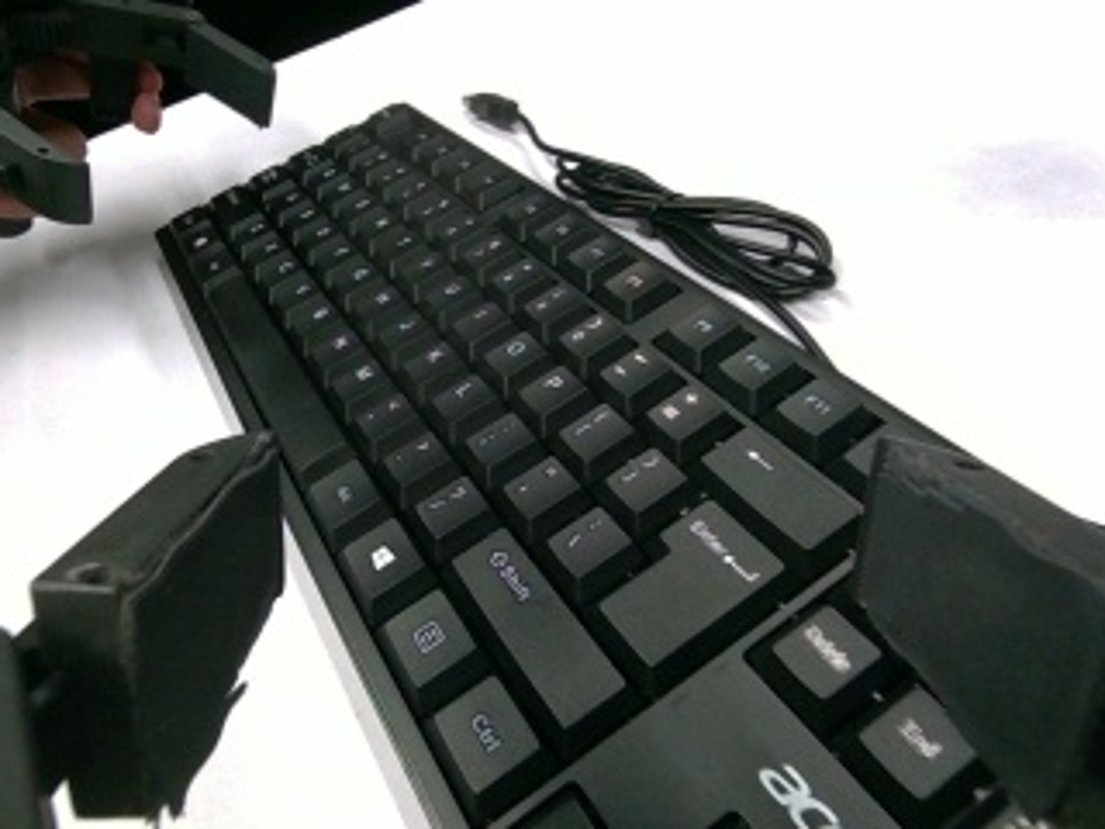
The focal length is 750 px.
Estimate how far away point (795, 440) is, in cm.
16.5
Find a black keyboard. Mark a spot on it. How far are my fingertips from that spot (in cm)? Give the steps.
Where the fingertips would meet: pixel (552, 458), depth ≈ 11.2 cm
Black keyboard: pixel (578, 457), depth ≈ 17.5 cm
Forward = object depth - fingertip depth = 17.5 - 11.2 = 6.3 cm
Right of the fingertips ≈ 1.1 cm
Down from the fingertips ≈ 0.3 cm
Total distance = sqrt(forward^2 + right^2 + down^2) = sqrt(6.3^2 + 1.1^2 + 0.3^2) = 6.4 cm
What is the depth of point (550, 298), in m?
0.216
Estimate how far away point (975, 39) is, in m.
0.306
